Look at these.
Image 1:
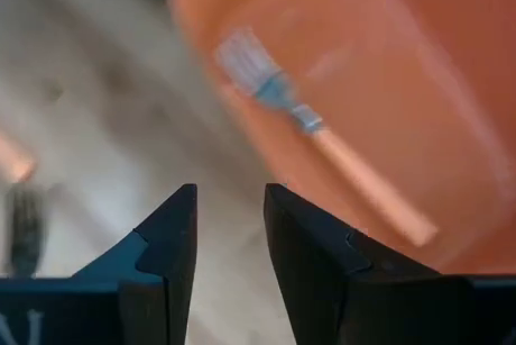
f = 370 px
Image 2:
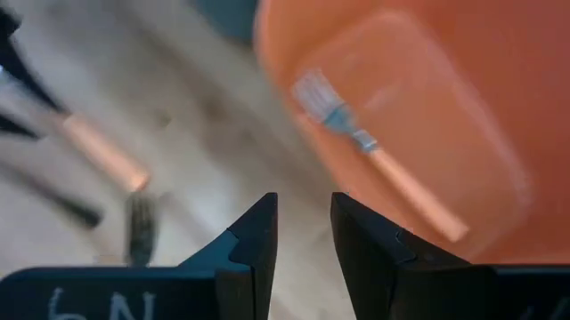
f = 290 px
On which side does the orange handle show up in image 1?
right
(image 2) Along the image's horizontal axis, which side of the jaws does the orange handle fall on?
right
